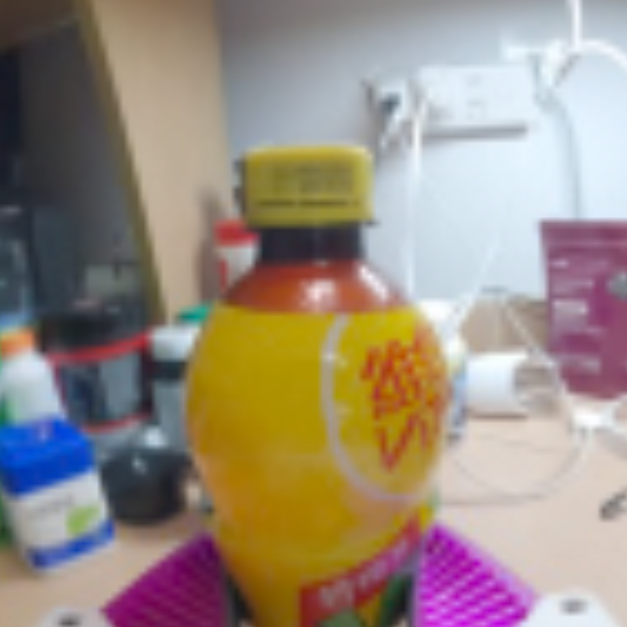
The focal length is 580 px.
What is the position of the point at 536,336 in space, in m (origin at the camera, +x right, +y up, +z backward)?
(0.226, -0.025, -0.562)

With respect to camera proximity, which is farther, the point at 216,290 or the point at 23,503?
the point at 216,290

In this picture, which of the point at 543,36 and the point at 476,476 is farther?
the point at 543,36

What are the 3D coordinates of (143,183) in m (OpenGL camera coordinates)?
(-0.145, 0.109, -0.472)

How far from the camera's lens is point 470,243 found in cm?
67.8

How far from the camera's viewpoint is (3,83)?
716 millimetres

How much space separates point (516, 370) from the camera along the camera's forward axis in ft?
1.590

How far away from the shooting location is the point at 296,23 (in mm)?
666

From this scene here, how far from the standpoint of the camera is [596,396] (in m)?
0.494

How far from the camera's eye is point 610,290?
17.83 inches

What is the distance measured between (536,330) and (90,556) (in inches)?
18.07

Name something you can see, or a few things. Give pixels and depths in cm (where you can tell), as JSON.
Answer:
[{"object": "yellow cap", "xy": [296, 190], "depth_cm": 9.4}, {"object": "clear glass vessel", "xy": [523, 396]}, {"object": "blue cap", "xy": [43, 463], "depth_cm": 29.9}, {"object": "dark red box", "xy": [596, 303], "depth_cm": 46.6}]

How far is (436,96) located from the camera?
62.9 cm

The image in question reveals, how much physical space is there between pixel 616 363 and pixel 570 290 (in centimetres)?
8.0

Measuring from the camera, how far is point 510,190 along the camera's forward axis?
65.1 cm

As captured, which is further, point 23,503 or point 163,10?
point 163,10

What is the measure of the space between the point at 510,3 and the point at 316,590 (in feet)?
2.277

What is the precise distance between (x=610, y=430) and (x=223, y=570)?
0.382m
